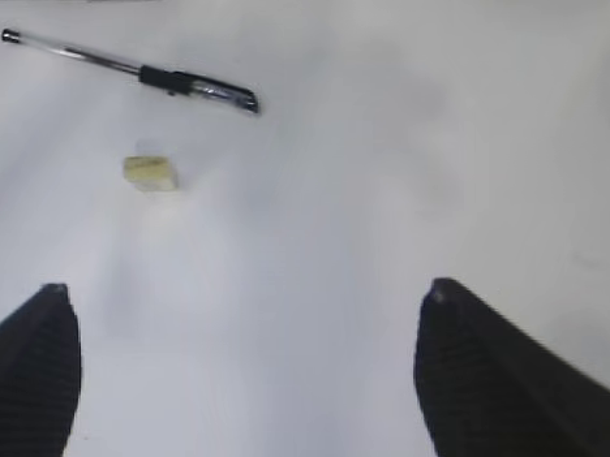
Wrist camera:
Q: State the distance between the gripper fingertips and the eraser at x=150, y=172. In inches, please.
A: The gap is 8.1 inches.
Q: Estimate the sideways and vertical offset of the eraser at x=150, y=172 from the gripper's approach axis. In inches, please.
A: Shift 1.7 inches to the left and 2.4 inches down.
